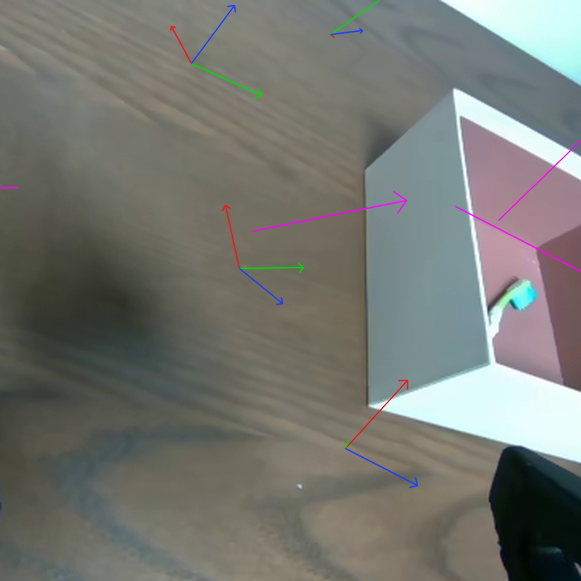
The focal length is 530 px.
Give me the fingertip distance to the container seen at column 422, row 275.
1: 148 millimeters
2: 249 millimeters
2
